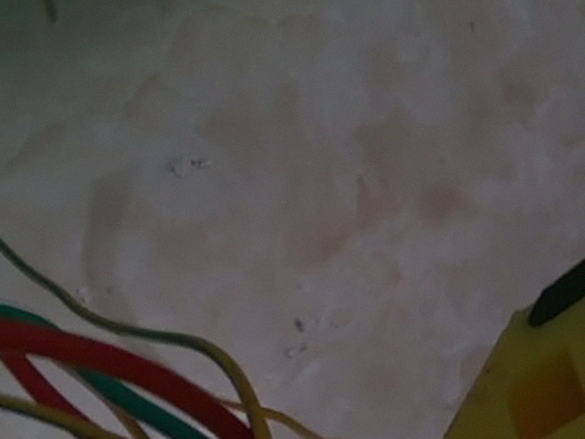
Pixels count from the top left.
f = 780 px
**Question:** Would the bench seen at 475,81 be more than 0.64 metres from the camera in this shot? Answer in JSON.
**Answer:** {"value": false}

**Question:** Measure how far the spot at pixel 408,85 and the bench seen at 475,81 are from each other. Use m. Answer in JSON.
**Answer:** {"value_m": 0.04}

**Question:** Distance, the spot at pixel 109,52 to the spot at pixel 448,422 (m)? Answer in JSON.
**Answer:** {"value_m": 0.20}

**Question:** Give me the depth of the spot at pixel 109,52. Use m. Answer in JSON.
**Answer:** {"value_m": 0.25}

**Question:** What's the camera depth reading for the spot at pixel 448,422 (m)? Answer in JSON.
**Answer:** {"value_m": 0.32}

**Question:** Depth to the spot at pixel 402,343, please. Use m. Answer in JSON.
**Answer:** {"value_m": 0.31}

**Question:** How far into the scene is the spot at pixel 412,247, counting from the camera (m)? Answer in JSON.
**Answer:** {"value_m": 0.31}

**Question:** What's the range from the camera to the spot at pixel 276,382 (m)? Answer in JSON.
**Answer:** {"value_m": 0.27}

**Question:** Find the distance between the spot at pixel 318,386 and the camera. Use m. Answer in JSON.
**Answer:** {"value_m": 0.28}

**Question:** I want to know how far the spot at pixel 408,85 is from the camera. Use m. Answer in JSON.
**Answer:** {"value_m": 0.32}

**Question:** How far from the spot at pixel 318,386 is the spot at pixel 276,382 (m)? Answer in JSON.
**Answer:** {"value_m": 0.02}

